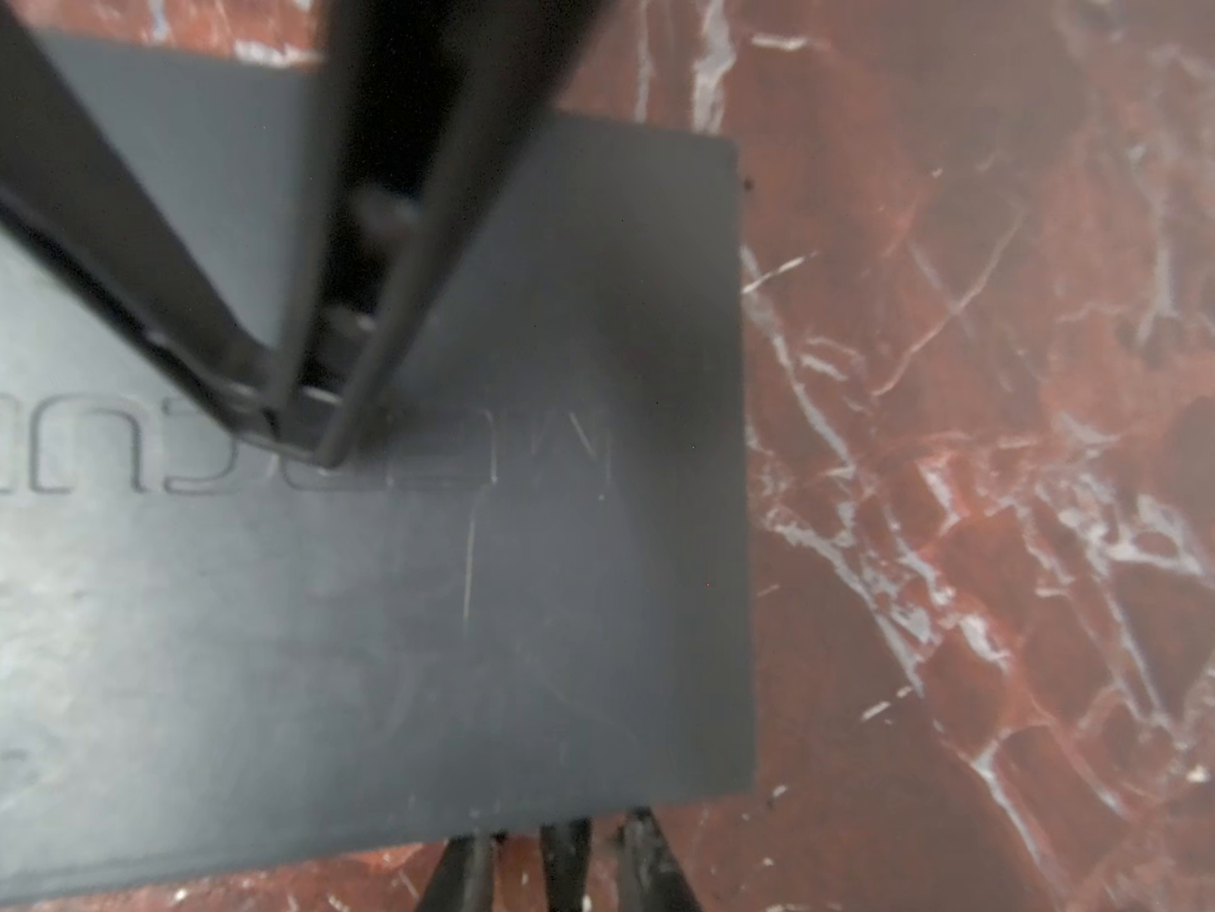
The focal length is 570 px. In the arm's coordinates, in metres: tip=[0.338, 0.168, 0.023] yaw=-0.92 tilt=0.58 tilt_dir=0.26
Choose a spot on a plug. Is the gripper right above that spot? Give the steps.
Plug: at (566, 874)
Where the gripper would land: (537, 816)
Offset right in the image ≈ 0.005 m
Offset up in the image ≈ -0.011 m
Image right, in the arm's axes = (cos(yaw), sin(yaw)) = (cos(-0.92), sin(-0.92)) = (0.606, -0.796)
Image up, in the arm's axes = (-sin(yaw), cos(yaw)) = (0.796, 0.606)
Move = offset right × image right + offset up × image up = 0.005 × (0.606, -0.796) + (-0.011) × (0.796, 0.606) = (-0.006, -0.011) m
New position = tip + move = (0.338, 0.168) + (-0.006, -0.011) = (0.332, 0.157) m
Length of the move = √((-0.006)² + (-0.011)²) = 0.013 m
Lined up (within 0.02 m)? 0.013 < 0.02, so yes
